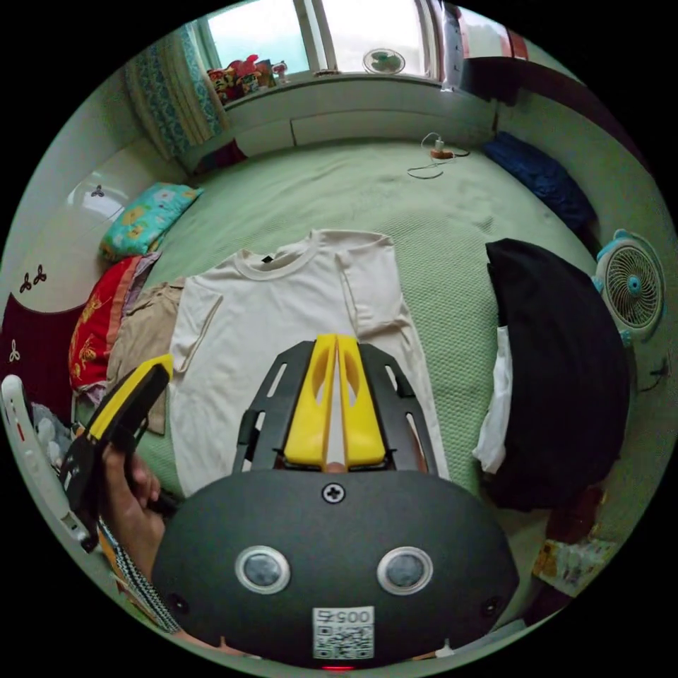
(1) Estimate how far from the lens the surface at column 321, row 193 is.
Solution: About 60.6 centimetres from the camera.
(2) Tell me whether the surface at column 245, row 237 is closer to the camera than the surface at column 450, row 498. Return a boolean.
Solution: false
(3) which is deeper the surface at column 312, row 232 or the surface at column 337, row 320
Solution: I think the surface at column 312, row 232.
(4) Estimate the real-world distance between the surface at column 245, row 237 and the surface at column 450, row 498.
Solution: approx 69.9 centimetres
(5) Is the surface at column 490, row 490 nearer than 7.9 centimetres to the camera or not? Return a boolean.
Solution: false
(6) Find out if the surface at column 168, row 284 is farther than 30 centimetres from the camera
Return a boolean.
Solution: true
(7) Quick check: how far is the surface at column 168, row 284 from the surface at column 321, row 193?
Solution: Roughly 61.5 centimetres.
(8) Distance, the surface at column 490, row 490 to the surface at column 337, row 320?
Solution: I get 39.7 centimetres.
